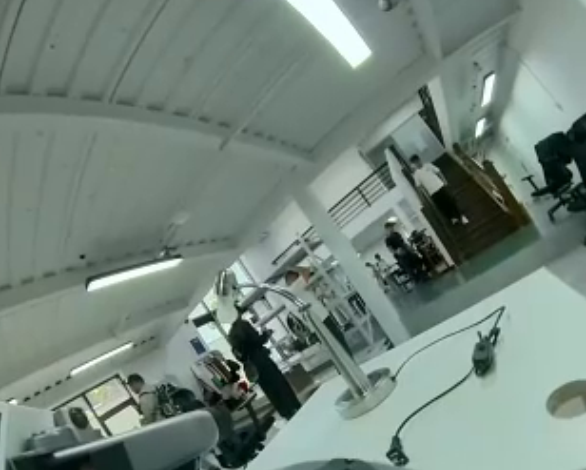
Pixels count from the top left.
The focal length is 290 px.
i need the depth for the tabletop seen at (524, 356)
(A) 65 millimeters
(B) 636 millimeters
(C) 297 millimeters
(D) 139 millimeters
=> C
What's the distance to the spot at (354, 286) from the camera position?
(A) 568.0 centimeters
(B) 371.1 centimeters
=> B
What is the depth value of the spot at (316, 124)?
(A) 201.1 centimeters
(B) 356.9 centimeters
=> B
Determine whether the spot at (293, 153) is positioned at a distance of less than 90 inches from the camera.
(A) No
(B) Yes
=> A
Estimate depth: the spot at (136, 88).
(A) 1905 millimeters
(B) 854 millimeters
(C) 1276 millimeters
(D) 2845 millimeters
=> A
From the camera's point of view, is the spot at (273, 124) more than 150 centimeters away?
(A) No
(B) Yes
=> B
